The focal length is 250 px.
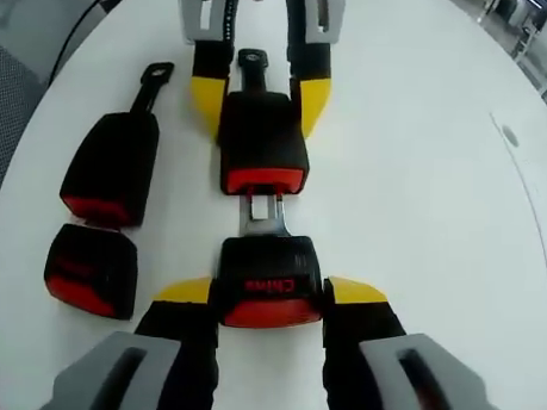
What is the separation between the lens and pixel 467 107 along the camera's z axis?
0.247 metres

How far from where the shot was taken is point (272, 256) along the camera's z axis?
0.123 m

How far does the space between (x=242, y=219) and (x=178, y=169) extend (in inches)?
2.23

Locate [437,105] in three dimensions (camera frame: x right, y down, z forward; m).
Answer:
(0.199, -0.111, 0.238)

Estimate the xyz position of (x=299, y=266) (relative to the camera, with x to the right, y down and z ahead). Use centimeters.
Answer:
(1.3, 3.0, 12.0)

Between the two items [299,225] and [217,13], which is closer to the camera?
[217,13]

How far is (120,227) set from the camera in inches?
5.19

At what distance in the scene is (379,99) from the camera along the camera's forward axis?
22.4 centimetres

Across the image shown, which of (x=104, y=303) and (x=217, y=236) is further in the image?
(x=217, y=236)

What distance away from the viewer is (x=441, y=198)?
193 mm

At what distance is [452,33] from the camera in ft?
1.165

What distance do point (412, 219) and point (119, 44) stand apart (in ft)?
1.165

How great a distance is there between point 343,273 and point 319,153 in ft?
0.298

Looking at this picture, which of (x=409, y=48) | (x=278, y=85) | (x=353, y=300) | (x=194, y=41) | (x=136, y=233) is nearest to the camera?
(x=353, y=300)

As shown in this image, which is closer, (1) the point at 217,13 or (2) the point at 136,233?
(1) the point at 217,13

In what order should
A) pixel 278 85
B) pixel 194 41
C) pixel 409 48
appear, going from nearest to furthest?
pixel 194 41 → pixel 278 85 → pixel 409 48

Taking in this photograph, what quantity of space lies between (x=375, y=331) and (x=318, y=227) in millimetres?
94

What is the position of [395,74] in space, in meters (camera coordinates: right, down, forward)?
(0.148, -0.149, 0.246)

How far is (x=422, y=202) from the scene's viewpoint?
0.187 m

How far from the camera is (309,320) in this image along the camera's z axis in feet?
0.374

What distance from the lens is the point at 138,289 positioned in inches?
4.97

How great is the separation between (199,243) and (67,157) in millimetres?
132
